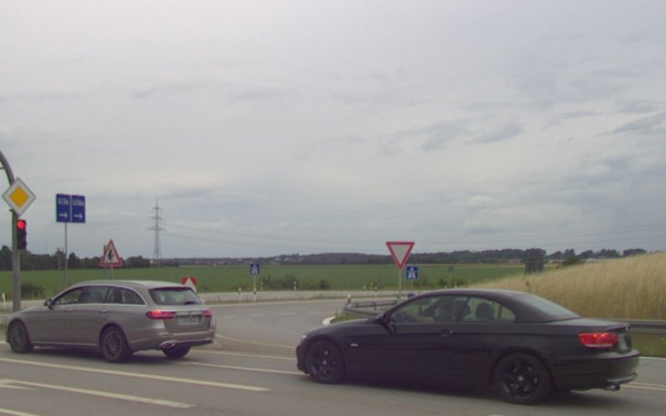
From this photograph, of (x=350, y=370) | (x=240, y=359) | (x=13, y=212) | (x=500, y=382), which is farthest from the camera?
(x=13, y=212)

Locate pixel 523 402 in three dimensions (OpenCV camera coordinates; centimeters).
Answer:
(222, 228, 928)

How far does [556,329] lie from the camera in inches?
365

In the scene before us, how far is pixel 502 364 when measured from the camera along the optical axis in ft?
31.0

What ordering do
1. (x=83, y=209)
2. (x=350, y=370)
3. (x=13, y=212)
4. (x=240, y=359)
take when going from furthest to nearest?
1. (x=83, y=209)
2. (x=13, y=212)
3. (x=240, y=359)
4. (x=350, y=370)

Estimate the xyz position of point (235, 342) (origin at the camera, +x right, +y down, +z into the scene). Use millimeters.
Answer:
(-2536, 3395, 19082)

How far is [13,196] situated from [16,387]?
1288 cm

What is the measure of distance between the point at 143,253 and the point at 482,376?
17451mm

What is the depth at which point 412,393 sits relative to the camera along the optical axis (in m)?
10.0

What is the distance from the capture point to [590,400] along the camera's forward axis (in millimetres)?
9709

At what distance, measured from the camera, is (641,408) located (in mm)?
9273

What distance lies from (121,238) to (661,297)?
663 inches

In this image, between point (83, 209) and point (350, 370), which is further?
point (83, 209)

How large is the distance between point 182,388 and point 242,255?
45950 millimetres

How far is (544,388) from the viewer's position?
9.22 meters

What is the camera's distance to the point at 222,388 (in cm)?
1013

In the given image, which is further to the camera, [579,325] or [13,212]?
[13,212]

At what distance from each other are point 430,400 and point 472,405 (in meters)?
0.55

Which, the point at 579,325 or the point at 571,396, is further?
the point at 571,396

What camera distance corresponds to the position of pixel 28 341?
1401 centimetres

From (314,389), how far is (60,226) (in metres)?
15.1

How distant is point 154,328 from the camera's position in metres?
12.5

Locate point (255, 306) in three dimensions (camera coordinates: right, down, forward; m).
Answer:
(-5.67, 6.94, 54.08)
